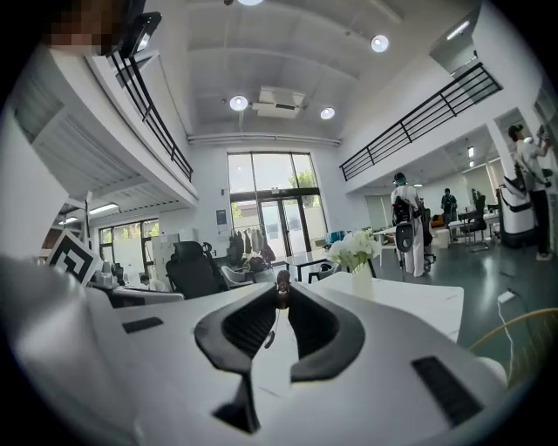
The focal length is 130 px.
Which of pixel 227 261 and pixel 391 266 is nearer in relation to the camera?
pixel 391 266

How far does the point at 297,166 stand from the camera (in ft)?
17.200

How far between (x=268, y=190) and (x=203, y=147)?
2.933m

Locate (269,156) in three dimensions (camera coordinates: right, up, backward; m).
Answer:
(-0.520, 2.624, -5.033)

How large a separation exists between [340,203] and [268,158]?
3.432 meters

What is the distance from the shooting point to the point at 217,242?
3731 millimetres

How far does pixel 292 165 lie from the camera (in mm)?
5181

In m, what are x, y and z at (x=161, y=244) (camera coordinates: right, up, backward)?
(-3.372, -0.654, -2.899)

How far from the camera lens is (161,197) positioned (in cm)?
296.5

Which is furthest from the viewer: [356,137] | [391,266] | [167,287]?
[356,137]

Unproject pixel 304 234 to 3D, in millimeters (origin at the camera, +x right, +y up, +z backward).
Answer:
(813, -511, -4811)

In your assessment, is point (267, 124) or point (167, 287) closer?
point (167, 287)

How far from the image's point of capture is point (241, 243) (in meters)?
3.811

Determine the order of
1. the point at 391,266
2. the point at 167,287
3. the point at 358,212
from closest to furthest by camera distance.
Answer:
1. the point at 391,266
2. the point at 167,287
3. the point at 358,212

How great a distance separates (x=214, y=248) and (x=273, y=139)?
4.404 metres

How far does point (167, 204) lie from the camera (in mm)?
3405

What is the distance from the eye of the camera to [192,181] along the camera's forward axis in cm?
378.1

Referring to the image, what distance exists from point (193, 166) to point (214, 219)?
202.1 cm

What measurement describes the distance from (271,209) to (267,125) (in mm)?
3330

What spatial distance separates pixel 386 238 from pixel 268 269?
5424 mm

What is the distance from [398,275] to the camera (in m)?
1.797

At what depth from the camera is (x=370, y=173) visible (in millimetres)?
3993

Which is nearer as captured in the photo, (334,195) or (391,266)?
(391,266)
